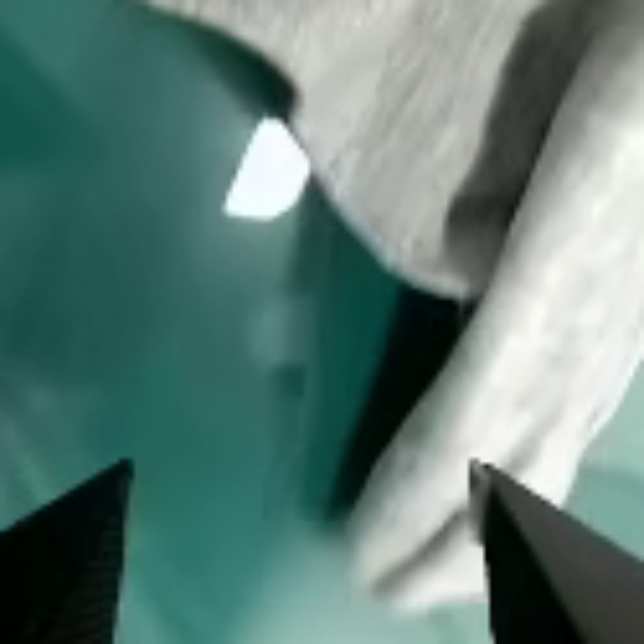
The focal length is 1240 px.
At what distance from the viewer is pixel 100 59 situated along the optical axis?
0.166 m

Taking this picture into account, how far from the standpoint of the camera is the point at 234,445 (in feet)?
0.737

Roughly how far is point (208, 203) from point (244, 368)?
0.036m

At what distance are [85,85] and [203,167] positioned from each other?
2.6 cm

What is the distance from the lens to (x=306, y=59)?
0.598 feet

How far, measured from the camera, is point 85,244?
0.592 feet

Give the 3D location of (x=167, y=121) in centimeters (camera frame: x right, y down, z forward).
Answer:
(-2.2, -2.9, 17.8)

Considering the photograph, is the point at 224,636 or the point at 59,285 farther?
the point at 224,636

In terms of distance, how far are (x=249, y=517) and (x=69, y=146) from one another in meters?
0.094

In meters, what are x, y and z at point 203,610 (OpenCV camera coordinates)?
(-0.023, 0.057, 0.245)

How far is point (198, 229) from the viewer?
0.192 meters

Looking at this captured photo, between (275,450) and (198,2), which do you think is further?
(275,450)

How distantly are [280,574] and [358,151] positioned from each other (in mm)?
98

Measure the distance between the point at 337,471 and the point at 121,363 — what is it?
0.218 feet

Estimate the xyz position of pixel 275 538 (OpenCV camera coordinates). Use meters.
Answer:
(-0.009, 0.043, 0.247)

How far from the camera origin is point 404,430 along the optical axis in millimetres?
243

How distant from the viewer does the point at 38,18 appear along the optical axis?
0.516ft

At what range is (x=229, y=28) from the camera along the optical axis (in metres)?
0.171

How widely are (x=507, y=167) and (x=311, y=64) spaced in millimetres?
51

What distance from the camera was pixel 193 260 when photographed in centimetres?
19.5
